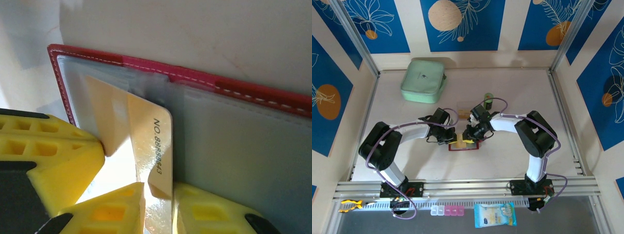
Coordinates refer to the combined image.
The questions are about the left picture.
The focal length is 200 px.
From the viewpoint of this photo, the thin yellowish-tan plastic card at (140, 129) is 8 centimetres away.
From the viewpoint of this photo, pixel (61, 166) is 9 centimetres away.
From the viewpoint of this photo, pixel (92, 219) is 6 centimetres away.
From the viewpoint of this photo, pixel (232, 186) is 7 centimetres away.
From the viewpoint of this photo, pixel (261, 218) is 6 centimetres away.
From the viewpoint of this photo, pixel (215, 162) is 7 centimetres away.
